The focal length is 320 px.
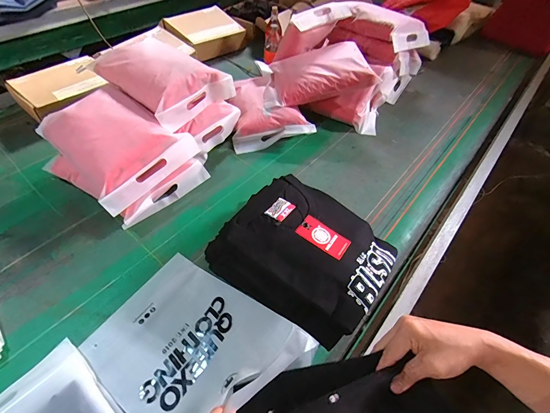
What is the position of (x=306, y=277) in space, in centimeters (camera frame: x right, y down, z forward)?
(5.3, 11.9, 53.1)

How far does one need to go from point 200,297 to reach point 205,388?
15.8 cm

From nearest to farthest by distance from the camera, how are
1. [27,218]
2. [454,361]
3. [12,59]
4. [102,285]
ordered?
1. [454,361]
2. [102,285]
3. [27,218]
4. [12,59]

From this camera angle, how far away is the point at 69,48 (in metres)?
1.725

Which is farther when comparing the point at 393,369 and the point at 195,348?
the point at 195,348

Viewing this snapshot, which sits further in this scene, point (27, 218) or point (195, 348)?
point (27, 218)

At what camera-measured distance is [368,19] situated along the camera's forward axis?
1076 mm

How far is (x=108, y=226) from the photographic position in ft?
2.380

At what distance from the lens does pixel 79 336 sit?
55.7 centimetres

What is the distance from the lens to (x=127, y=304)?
607 mm

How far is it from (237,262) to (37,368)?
0.361 metres

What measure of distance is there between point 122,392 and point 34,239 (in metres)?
0.416

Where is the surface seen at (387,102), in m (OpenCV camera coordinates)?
(0.403, -0.373, 1.132)

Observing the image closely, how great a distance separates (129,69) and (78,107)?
0.152 m

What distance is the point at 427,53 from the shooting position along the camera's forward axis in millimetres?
1428

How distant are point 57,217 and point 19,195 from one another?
15.3cm

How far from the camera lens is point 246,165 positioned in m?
0.901

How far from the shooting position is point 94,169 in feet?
2.232

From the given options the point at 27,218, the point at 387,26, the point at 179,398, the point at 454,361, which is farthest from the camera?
the point at 387,26

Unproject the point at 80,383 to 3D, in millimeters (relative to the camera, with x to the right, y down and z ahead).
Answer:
(-304, 277, 494)

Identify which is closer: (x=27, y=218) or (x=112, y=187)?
(x=112, y=187)

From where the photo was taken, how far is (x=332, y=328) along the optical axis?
50.3 cm

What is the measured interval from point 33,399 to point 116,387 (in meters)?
0.112
